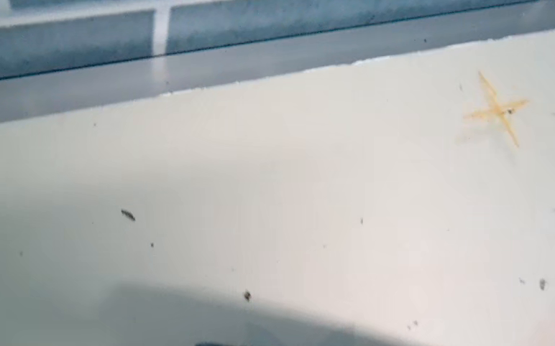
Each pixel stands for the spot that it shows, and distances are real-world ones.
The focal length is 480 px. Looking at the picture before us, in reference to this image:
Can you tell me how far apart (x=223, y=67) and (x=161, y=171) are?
0.189 feet

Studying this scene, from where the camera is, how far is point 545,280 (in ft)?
0.67

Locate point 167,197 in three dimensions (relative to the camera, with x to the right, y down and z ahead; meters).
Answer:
(-0.041, 0.009, 0.178)

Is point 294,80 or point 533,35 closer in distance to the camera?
point 294,80

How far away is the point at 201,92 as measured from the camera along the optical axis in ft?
0.68

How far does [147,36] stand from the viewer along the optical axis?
212 millimetres

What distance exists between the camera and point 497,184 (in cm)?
22.1

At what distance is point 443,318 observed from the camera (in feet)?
0.60

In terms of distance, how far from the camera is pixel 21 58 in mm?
192

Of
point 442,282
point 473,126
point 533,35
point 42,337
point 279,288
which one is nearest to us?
point 42,337

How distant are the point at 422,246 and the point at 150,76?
0.13 metres

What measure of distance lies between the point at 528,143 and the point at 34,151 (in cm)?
20.7

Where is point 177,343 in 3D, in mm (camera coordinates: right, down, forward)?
(-33, 53, 150)

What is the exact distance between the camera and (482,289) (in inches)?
7.65

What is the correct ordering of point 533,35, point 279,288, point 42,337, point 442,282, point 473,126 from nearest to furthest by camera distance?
point 42,337 < point 279,288 < point 442,282 < point 473,126 < point 533,35

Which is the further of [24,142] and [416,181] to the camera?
[416,181]

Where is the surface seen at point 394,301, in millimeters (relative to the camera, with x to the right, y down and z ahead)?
(42, 45, 181)

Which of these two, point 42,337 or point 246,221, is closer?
point 42,337

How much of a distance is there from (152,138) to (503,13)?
19.2 cm

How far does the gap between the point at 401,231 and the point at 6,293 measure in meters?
0.15

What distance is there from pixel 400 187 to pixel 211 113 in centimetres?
8.1

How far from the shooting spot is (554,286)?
0.671 feet

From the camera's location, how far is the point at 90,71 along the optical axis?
0.664 ft
